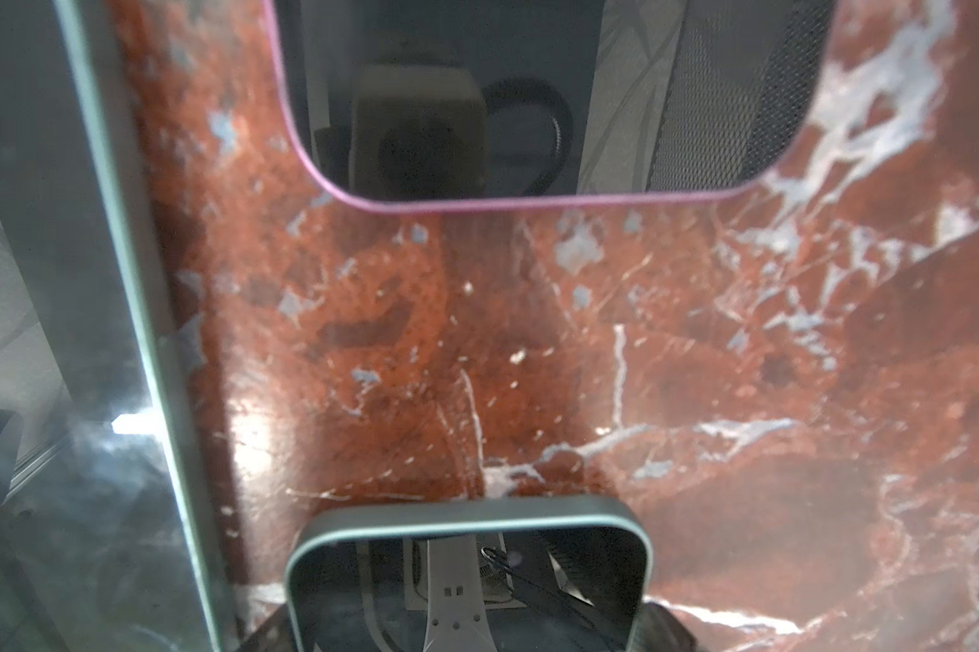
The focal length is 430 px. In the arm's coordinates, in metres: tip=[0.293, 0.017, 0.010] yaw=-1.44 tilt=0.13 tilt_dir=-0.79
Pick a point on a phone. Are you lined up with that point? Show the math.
Phone: pixel (587, 75)
Where the gripper would land: (468, 622)
Gap right in the picture ≈ 0.015 m
Gap up in the picture ≈ 0.096 m
Picture right, in the arm's axes = (cos(yaw), sin(yaw)) = (cos(-1.44), sin(-1.44)) = (0.130, -0.991)
Picture up, in the arm's axes = (-sin(yaw), cos(yaw)) = (0.991, 0.130)
Move = gap right * picture right + gap up * picture up = 0.015 * (0.130, -0.991) + 0.096 * (0.991, 0.130) = (0.097, -0.002) m
Goal = tip + move = (0.293, 0.017) + (0.097, -0.002) = (0.390, 0.015) m
Distance to move = sqrt(0.097^2 + (-0.002)^2) = 0.097 m
Lined up (within 0.02 m)? 0.097 >= 0.02, so no
